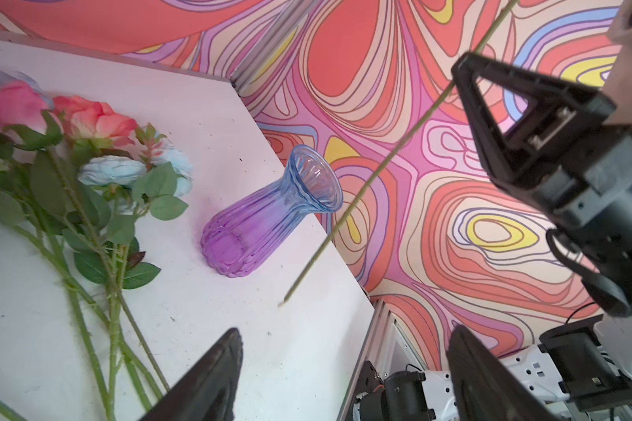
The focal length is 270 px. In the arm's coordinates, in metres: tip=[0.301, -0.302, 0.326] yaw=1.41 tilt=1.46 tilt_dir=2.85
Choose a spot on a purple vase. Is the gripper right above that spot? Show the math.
Purple vase: pixel (242, 235)
Where the gripper would land: below the image
Offset right in the image ≈ 0.042 m
Offset up in the image ≈ 0.233 m
Image right, in the arm's axes = (cos(yaw), sin(yaw)) = (cos(1.41), sin(1.41)) = (0.160, 0.987)
Image up, in the arm's axes = (-sin(yaw), cos(yaw)) = (-0.987, 0.160)
Move = offset right * image right + offset up * image up = 0.042 * (0.160, 0.987) + 0.233 * (-0.987, 0.160) = (-0.223, 0.079) m
New position = tip + move = (0.301, -0.302) + (-0.223, 0.079) = (0.078, -0.223) m
Length of the move = sqrt((-0.223)^2 + 0.079^2) = 0.237 m
Lined up (within 0.02 m)? 0.237 >= 0.02, so no
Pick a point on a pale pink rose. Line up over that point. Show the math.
Pale pink rose: pixel (92, 120)
Where the gripper would land: below the image
Offset right in the image ≈ -0.180 m
Offset up in the image ≈ 0.283 m
Image right, in the arm's axes = (cos(yaw), sin(yaw)) = (cos(1.41), sin(1.41)) = (0.160, 0.987)
Image up, in the arm's axes = (-sin(yaw), cos(yaw)) = (-0.987, 0.160)
Move = offset right * image right + offset up * image up = -0.180 * (0.160, 0.987) + 0.283 * (-0.987, 0.160) = (-0.308, -0.132) m
New position = tip + move = (0.301, -0.302) + (-0.308, -0.132) = (-0.007, -0.434) m
Length of the move = sqrt((-0.308)^2 + (-0.132)^2) = 0.335 m
Lined up already (within 0.02 m)? 0.335 >= 0.02, so no
